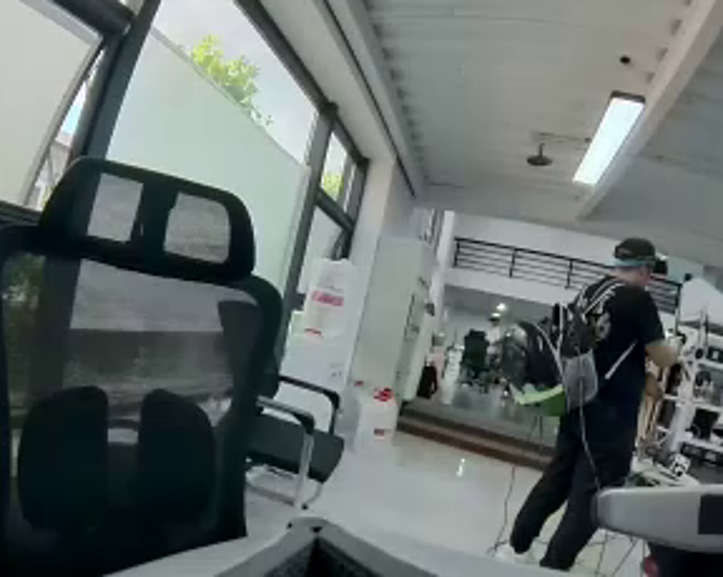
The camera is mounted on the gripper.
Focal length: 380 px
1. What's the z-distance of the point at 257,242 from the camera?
2318 mm from the camera.
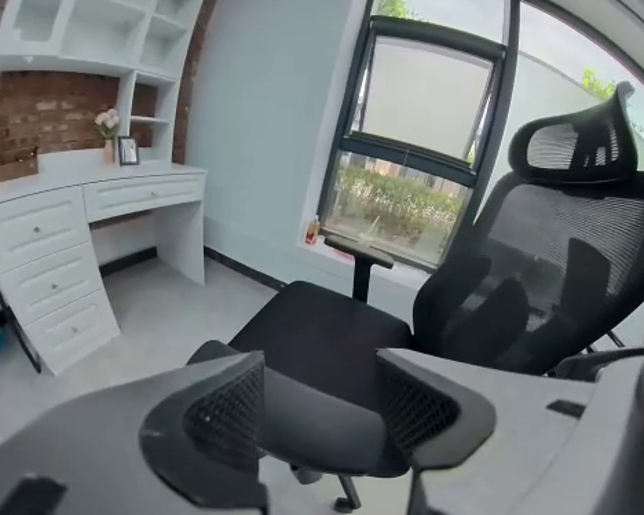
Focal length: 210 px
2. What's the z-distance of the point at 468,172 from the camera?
1058 mm from the camera.
